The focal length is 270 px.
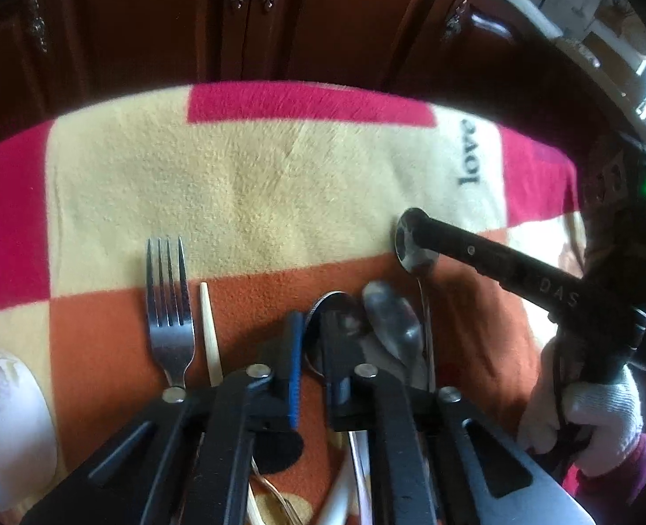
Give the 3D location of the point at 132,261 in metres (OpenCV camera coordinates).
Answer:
(-0.100, 0.000, 0.118)

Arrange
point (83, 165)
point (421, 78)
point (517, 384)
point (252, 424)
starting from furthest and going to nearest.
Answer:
1. point (421, 78)
2. point (517, 384)
3. point (83, 165)
4. point (252, 424)

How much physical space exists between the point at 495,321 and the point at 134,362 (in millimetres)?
231

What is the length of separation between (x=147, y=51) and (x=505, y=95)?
3.065ft

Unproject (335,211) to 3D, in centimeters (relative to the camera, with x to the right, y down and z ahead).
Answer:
(0.7, -3.0, 15.5)

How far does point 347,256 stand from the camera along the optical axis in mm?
158

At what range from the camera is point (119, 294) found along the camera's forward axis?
0.374 ft

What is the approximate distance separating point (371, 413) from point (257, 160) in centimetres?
12.7

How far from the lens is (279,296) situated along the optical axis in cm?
13.9

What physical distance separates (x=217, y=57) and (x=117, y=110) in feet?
1.40

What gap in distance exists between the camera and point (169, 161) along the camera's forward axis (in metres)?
0.12

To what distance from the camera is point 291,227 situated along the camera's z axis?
14.7 centimetres

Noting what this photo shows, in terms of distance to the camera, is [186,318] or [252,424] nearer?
[252,424]

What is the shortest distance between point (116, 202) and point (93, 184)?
0.02m

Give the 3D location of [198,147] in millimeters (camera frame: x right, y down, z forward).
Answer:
(-64, -59, 122)

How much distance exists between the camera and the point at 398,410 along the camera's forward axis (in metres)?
0.06

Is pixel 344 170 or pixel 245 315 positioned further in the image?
pixel 344 170

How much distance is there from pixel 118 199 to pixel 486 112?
92.7 centimetres

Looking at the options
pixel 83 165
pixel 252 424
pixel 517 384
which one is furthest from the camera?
pixel 517 384

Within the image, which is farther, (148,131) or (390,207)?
(390,207)

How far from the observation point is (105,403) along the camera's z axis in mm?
91

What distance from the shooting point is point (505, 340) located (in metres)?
0.17

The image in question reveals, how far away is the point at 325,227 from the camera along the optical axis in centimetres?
15.4
